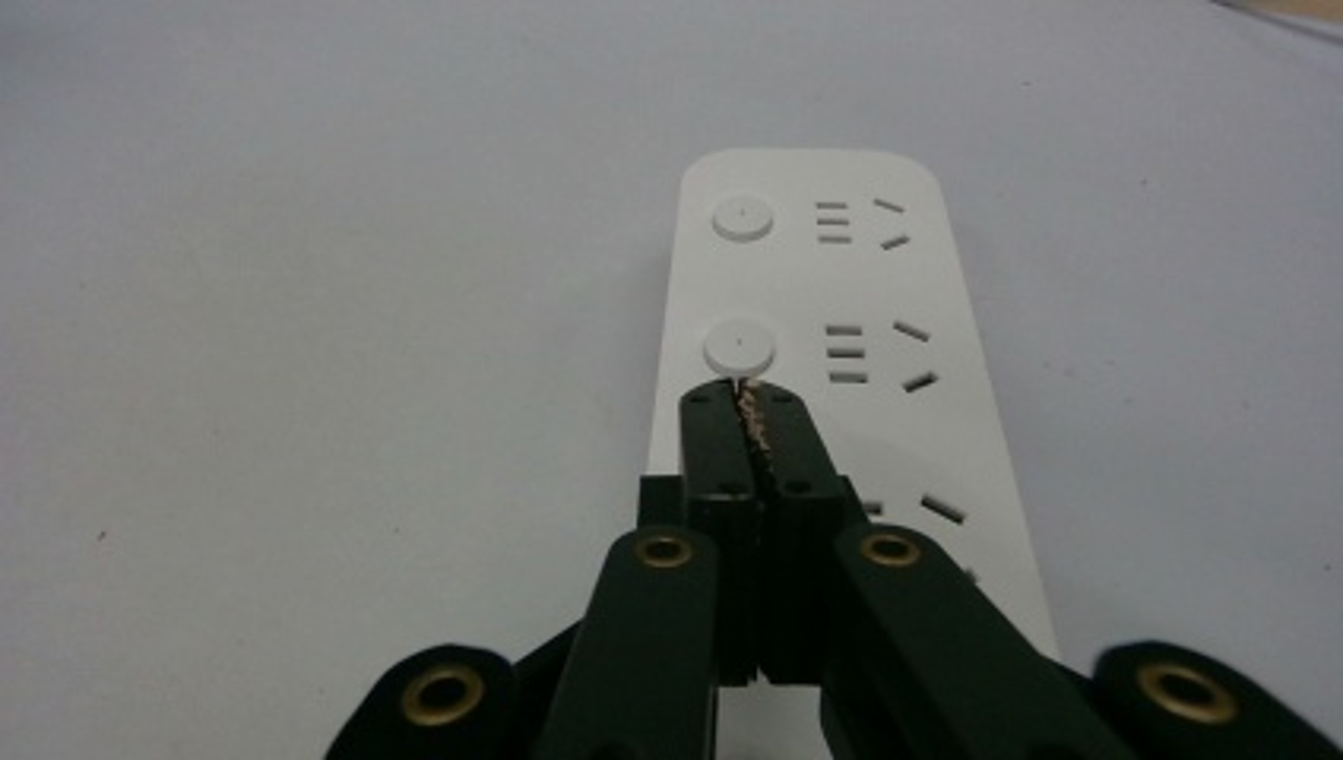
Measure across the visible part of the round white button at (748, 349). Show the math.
True size ≈ 1.4 cm
Edges: (704, 349), (774, 349)
Apparent size = 774 - 704 = 70 px
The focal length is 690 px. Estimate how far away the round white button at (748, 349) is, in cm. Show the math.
Distance from the camera = focal length * true size / apparent size = 690 * 1.4 / 70 = 13.8 cm
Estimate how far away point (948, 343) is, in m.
0.142
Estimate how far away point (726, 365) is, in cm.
13.9
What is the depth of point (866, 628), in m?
0.061
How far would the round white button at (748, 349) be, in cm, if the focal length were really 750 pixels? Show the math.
Distance from the camera = focal length * true size / apparent size = 750 * 1.4 / 70 = 15.0 cm
